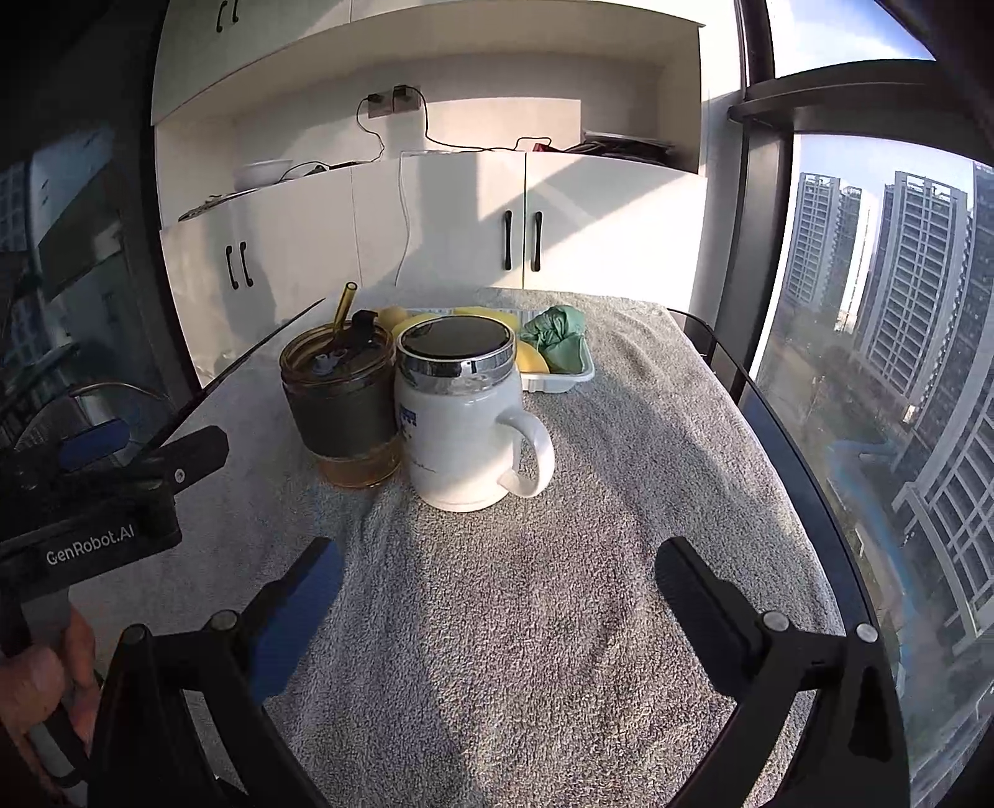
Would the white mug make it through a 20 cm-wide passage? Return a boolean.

True

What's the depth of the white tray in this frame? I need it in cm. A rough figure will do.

About 38 cm

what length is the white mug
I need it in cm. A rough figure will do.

About 13 cm

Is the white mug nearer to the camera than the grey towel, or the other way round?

The grey towel

